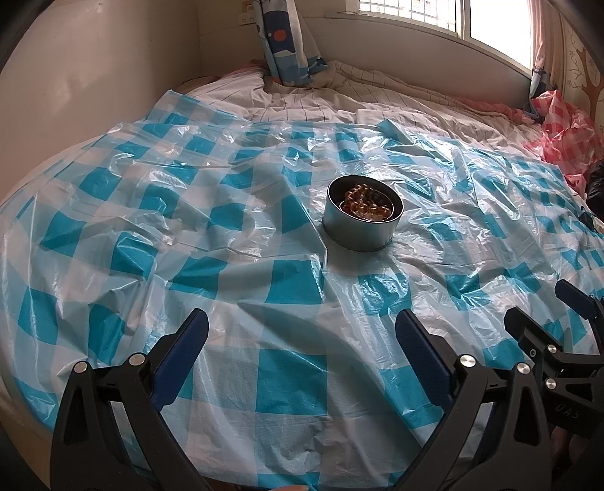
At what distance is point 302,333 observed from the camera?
191 mm

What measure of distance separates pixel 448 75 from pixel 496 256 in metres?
1.11

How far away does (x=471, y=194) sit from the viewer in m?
0.33

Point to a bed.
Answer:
(396, 106)

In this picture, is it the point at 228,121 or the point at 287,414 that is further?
the point at 228,121

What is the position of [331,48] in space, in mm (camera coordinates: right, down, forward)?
(147, -923, 793)

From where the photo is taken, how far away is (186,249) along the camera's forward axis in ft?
0.88

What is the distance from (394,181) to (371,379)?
1.094 ft

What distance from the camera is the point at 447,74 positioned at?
756mm

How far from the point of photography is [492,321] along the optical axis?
0.17 metres

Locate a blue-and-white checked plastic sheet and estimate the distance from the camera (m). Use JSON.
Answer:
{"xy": [226, 235], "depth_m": 0.284}

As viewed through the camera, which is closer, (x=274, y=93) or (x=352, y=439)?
(x=352, y=439)

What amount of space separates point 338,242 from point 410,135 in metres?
0.45

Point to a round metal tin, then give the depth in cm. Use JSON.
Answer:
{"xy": [362, 218], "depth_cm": 26.8}

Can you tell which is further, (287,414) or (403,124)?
(403,124)

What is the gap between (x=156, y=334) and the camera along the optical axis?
0.18 metres

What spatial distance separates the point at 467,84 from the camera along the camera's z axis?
748 mm

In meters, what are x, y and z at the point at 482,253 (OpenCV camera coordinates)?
(0.255, 0.010, 0.254)

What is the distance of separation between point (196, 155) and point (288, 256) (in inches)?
12.54

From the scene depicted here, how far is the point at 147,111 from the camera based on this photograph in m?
0.63
